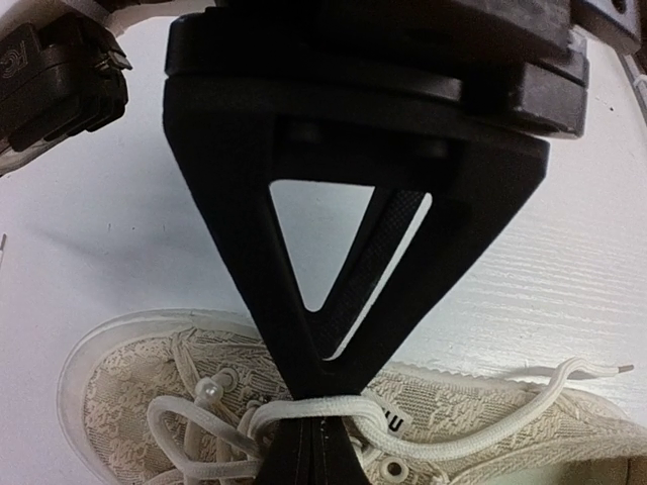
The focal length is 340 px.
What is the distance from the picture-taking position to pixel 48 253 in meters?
0.215

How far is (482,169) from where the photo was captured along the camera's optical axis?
2.04 inches

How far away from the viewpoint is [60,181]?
25.0 centimetres

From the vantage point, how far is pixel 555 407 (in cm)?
7.7

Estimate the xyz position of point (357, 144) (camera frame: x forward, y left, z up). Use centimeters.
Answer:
(5.5, -0.7, 1.5)

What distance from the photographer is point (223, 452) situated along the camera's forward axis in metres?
0.089

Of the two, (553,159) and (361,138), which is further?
(553,159)

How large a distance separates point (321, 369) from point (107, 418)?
99 millimetres

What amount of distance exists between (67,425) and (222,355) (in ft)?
0.268

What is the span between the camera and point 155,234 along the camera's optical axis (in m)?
0.200

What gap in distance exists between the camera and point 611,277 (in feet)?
0.454

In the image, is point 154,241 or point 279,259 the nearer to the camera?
point 279,259

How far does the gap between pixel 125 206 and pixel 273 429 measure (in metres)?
0.194

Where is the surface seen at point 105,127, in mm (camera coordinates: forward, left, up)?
(268, 194, 100)

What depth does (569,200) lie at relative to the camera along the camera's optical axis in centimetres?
16.3

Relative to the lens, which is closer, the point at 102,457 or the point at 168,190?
the point at 102,457

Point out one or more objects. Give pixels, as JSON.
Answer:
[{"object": "lace", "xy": [303, 409]}]

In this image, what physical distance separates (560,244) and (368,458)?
151 mm
